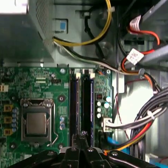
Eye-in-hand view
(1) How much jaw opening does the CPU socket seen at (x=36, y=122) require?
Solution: 1.8 inches
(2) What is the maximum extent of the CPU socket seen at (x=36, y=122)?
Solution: 2.6 inches
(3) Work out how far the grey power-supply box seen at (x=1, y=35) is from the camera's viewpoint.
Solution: 4.4 inches
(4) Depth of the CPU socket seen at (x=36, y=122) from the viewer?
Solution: 8.3 inches
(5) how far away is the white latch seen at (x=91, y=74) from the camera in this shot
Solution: 7.9 inches
